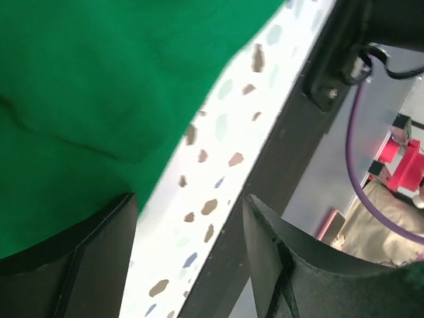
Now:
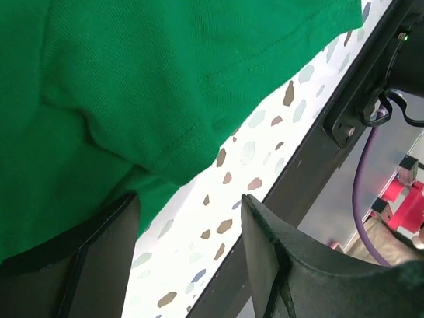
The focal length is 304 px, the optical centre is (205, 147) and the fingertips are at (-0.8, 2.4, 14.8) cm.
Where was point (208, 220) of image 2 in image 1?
[189, 202]
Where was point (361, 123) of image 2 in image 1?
[343, 83]
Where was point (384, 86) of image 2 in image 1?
[362, 41]
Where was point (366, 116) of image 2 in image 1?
[347, 75]
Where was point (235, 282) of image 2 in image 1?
[232, 262]
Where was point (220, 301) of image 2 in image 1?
[219, 282]
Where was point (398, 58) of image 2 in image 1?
[375, 9]
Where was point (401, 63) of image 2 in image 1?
[378, 14]
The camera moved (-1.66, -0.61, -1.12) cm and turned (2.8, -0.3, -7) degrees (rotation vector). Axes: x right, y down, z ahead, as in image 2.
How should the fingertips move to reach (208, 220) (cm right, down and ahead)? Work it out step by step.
In image 1: (189, 202)
Lens distortion: small
Without the rotation = (189, 202) rotated by (-2.8, 0.3, 7) degrees = (183, 215)
Parallax in x = 183 - 208 = -25 px
Pixels from centre = 183 - 205 = -22 px
Depth = (focal length × move right - pixels from centre × move ahead) / parallax = (304 × (-1.66) - (-22) × (-1.12)) / (-25) = (-504.64 - 24.64) / (-25) = -529.28 / (-25) = 21.2 cm
Right of the camera = (x - centre x) × depth / focal length = (208 - 205) × 21.2 / 304 = 0.2 cm
Down from the camera = (y - centre y) × depth / focal length = (220 - 147) × 21.2 / 304 = 5.1 cm
Offset = (right, down, depth) - fingertips = (0.2, 5.1, 21.2) - (-0.8, 2.4, 14.8) = (1.0, 2.7, 6.4) cm
Between the fingers? no
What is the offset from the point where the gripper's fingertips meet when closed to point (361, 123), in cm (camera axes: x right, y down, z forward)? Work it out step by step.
In image 1: (343, 83)
Lens distortion: small
Without the rotation = (343, 83) rotated by (-2.8, 0.3, 7) degrees = (350, 115)
Parallax in x = 350 - 361 = -11 px
Pixels from centre = 350 - 205 = 145 px
Depth = (focal length × move right - pixels from centre × move ahead) / parallax = (304 × (-1.66) - 145 × (-1.12)) / (-11) = (-504.64 - (-162.4)) / (-11) = -342.24 / (-11) = 31.1 cm
Right of the camera ≈ 16.1 cm
Down from the camera ≈ -2.6 cm
Offset = (right, down, depth) - fingertips = (16.1, -2.6, 31.1) - (-0.8, 2.4, 14.8) = (16.9, -5.0, 16.3) cm
Between the fingers? no
